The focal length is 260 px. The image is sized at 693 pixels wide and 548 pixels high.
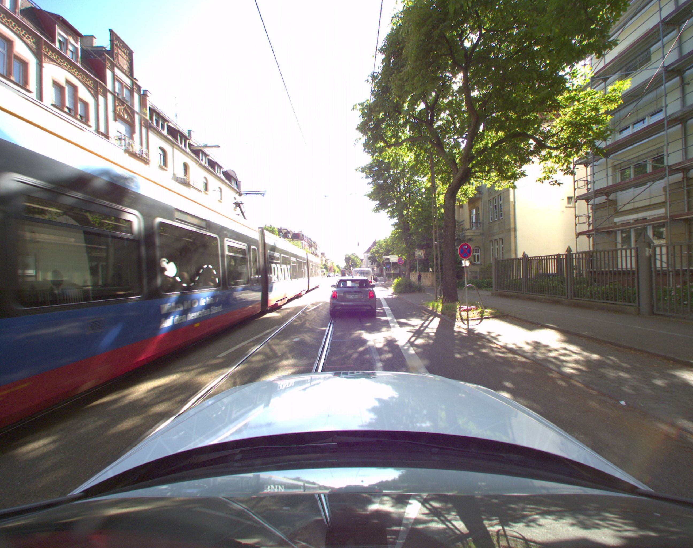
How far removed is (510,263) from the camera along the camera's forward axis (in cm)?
1350

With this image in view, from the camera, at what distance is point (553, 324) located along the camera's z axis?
686 cm

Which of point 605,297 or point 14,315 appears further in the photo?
point 605,297

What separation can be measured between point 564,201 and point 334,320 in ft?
80.9

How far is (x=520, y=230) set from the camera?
2239 cm

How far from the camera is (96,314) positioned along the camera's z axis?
120 inches

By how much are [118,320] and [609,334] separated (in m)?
8.99

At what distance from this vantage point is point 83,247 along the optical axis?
9.44 feet

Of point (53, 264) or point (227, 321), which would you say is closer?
point (53, 264)

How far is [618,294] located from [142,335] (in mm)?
12802

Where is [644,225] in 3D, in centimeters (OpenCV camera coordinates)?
(1369, -217, 1212)

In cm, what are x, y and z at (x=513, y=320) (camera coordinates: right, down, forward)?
(500, 146, 802)

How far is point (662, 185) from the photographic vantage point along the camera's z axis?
1187cm

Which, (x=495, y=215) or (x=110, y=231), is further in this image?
(x=495, y=215)

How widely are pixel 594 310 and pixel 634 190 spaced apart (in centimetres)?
943

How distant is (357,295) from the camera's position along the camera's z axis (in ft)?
29.6

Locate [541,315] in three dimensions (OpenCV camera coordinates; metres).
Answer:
(5.86, 1.32, 8.02)

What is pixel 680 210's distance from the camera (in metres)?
11.1

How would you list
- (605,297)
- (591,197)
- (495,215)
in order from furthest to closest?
1. (495,215)
2. (591,197)
3. (605,297)

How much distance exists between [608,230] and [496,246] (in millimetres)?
11460

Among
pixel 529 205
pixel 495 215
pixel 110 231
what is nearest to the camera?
pixel 110 231

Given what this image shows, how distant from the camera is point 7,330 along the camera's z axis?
2.24m

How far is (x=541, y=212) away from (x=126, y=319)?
27.8m
